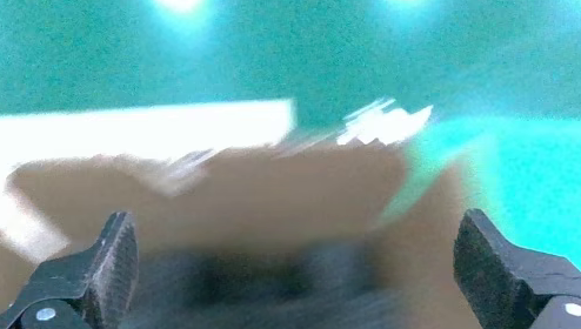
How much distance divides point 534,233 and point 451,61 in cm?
19.0

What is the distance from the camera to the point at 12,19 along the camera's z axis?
1.646 feet

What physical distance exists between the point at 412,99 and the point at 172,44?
245 mm

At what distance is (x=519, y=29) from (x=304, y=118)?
0.260 metres

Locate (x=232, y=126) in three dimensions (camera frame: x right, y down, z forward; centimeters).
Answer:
(-5.6, -3.6, 48.9)

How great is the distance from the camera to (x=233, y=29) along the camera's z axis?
20.76 inches

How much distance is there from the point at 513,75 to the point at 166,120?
356mm

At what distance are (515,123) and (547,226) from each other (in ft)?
0.348

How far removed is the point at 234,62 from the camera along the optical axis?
0.513m

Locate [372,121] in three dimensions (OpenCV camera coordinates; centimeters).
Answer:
(7.9, -4.1, 50.9)

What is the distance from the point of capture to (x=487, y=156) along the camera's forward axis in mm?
510

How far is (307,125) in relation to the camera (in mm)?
499

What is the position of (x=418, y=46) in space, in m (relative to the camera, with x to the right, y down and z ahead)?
(0.131, -0.121, 0.546)

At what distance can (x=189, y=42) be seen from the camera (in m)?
0.516

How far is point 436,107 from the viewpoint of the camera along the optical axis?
20.60 inches

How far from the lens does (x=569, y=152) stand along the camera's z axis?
52.3cm

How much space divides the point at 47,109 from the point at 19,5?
0.402ft

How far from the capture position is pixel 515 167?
510mm
